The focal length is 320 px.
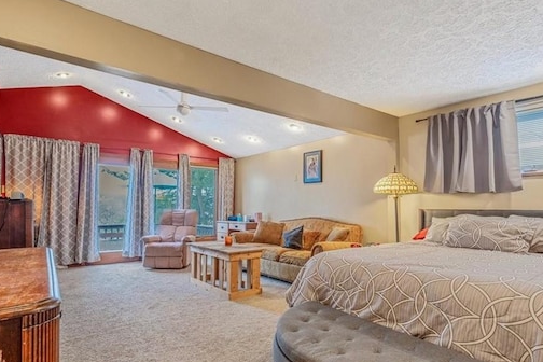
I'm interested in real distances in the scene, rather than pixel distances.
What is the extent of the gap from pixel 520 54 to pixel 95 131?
21.8 ft

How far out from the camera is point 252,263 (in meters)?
4.22

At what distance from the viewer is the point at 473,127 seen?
3731 mm

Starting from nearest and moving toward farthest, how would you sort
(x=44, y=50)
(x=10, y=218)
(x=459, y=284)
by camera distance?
(x=459, y=284), (x=44, y=50), (x=10, y=218)

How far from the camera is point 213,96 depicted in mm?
2904

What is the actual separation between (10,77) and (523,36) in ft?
21.2

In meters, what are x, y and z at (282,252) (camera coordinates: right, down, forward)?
(0.17, 1.05, 4.71)

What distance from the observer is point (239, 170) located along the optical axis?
8011 millimetres

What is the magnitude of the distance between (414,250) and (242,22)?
2329 mm

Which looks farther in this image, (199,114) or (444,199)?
(199,114)

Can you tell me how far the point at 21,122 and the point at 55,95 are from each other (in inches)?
29.4

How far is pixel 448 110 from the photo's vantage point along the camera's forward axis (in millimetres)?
4070

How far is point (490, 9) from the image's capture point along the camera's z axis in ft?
7.20

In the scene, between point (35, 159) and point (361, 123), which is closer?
point (361, 123)

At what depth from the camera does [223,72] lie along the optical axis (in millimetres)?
2934

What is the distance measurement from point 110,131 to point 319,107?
4757 mm

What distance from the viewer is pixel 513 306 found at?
1.48 meters

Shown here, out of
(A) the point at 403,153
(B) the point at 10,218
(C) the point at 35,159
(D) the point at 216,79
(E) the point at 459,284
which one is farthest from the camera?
(C) the point at 35,159

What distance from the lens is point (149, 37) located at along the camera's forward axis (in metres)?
2.54

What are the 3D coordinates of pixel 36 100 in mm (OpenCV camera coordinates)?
(-4149, -1407, 5867)

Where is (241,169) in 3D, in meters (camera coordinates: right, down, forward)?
(-0.72, -0.27, 7.94)

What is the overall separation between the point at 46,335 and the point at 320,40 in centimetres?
256
